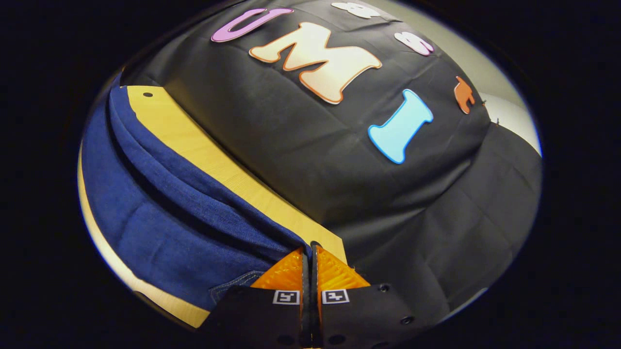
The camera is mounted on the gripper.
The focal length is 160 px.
Camera-to-pixel (x=395, y=207) range (m)?
=> 0.545 m
camera to pixel (x=393, y=102) distance pls
I need it in m.
=> 0.336 m
From the camera, how far is pixel (x=412, y=104) (m)?
=> 0.337 m
I need the actual distance from pixel (x=391, y=201) to pixel (x=393, y=102), not the on-screen one. I need it in m.
=> 0.393 m
Compare pixel (x=413, y=154) with pixel (x=391, y=201): which one is closer to the camera?
=> pixel (x=413, y=154)
